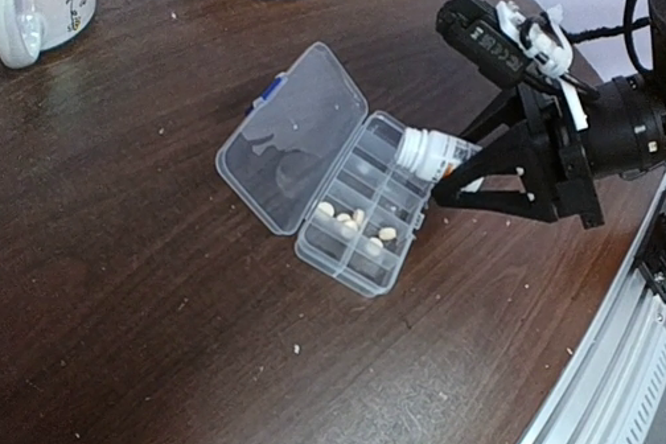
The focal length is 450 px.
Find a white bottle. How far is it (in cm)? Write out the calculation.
Position in the image: (430, 153)
Opposite edges: (399, 145), (459, 165)
Apparent span = sqrt((459 - 399)^2 + (165 - 145)^2) = 63 px
Physical span: about 4.0 cm
Depth = focal length * physical span / apparent span = 450 * 4.0 / 63 = 28.6 cm
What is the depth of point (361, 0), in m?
0.372
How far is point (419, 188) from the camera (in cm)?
30.3
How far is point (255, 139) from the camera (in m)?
0.231
